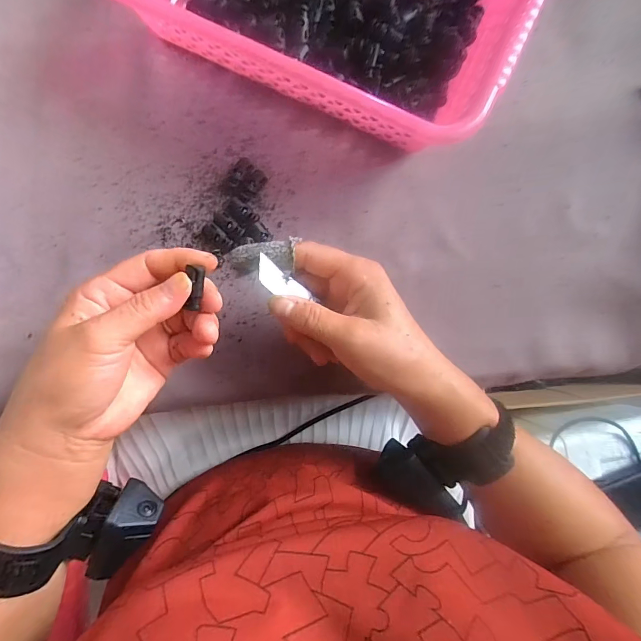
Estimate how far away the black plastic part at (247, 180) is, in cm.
32.4
